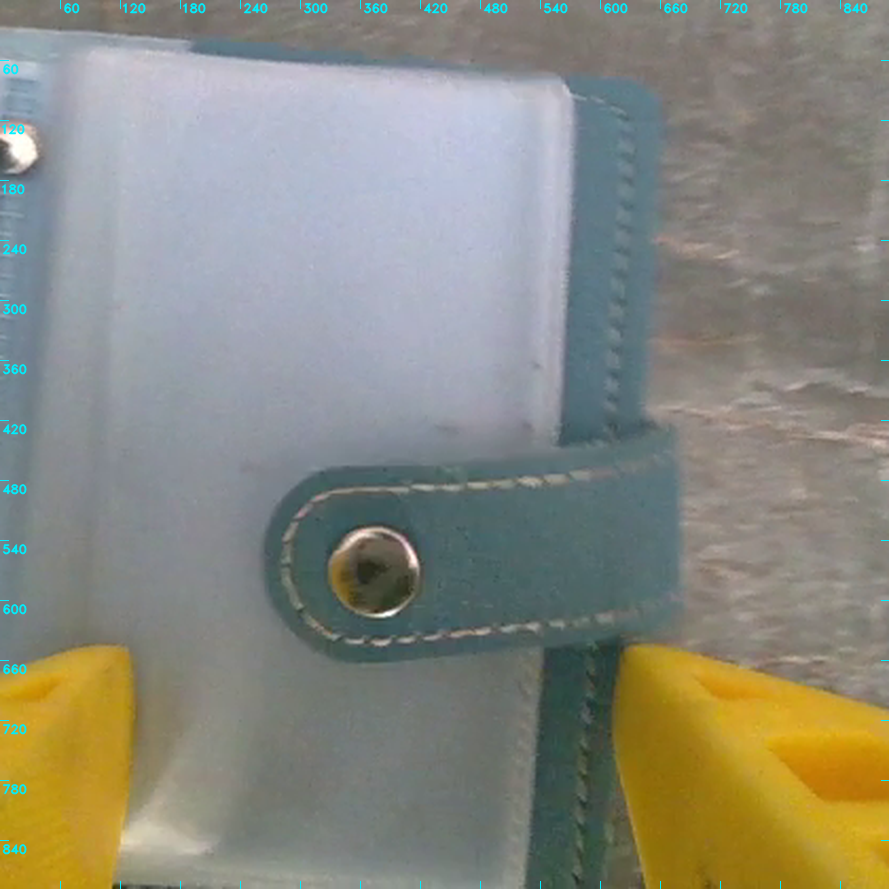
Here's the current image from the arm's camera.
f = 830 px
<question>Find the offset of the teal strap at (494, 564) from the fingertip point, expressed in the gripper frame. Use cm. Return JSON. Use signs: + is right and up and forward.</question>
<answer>{"right_cm": 1.2, "up_cm": 1.8, "forward_cm": -0.1}</answer>
